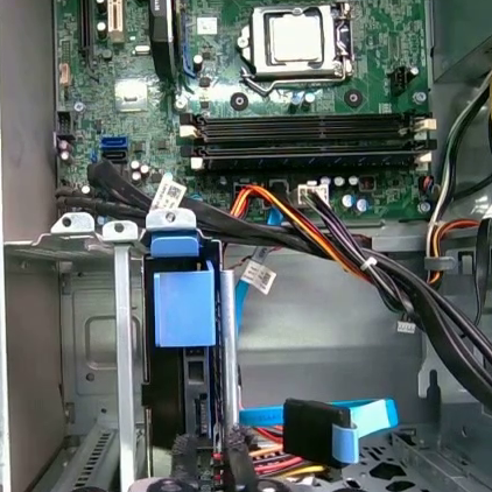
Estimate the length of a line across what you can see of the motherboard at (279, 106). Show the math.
True span ≈ 24.3 cm
Endpoints: (57, 106), (428, 106)
Span in pixels = 428 - 57 = 371 px
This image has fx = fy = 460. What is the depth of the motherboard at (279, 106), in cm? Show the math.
Distance from the camera = focal length × true span / span in pixels = 460 × 24.3 / 371 = 30.1 cm
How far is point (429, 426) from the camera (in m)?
0.313
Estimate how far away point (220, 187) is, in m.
0.298
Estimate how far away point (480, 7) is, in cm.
26.0
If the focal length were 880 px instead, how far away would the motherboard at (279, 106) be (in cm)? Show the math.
Distance from the camera = focal length × true span / span in pixels = 880 × 24.3 / 371 = 57.6 cm
